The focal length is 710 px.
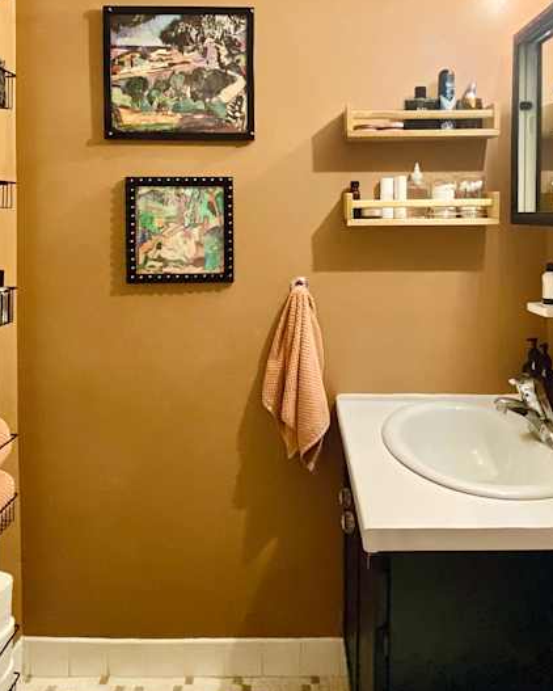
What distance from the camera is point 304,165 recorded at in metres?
2.30

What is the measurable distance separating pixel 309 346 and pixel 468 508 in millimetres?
918

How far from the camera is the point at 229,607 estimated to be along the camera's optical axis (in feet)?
8.12

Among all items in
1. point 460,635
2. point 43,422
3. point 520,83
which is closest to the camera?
point 460,635

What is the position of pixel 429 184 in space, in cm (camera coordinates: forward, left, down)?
(226, -50, -52)

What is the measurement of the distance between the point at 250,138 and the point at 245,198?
0.63ft

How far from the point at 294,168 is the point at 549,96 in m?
0.81

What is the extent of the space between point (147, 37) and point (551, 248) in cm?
147

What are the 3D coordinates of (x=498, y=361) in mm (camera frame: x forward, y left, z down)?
(2340, -744, 52)

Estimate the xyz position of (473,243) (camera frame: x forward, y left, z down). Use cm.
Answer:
(229, -65, -34)

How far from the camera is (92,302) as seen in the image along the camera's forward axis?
239 centimetres

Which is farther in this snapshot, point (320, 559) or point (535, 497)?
point (320, 559)

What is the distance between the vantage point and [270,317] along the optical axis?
7.74 ft

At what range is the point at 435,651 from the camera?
144 cm

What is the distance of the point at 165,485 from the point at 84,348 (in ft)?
1.75

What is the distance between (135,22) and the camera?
2.26m

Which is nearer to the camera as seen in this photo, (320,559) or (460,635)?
(460,635)

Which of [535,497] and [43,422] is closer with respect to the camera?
[535,497]

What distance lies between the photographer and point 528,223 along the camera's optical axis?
1.99 metres

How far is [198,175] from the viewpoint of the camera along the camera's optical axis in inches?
91.1

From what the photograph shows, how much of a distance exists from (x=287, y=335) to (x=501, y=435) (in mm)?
730

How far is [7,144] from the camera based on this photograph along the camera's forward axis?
7.46 feet

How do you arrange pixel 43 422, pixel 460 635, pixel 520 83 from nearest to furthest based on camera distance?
pixel 460 635
pixel 520 83
pixel 43 422
